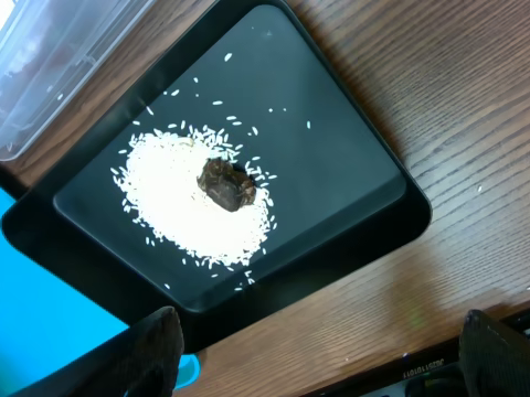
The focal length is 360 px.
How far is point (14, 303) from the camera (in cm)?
36.2
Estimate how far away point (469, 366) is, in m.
0.089
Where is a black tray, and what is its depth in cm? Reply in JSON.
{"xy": [350, 211], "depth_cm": 28.6}
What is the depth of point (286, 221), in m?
0.293
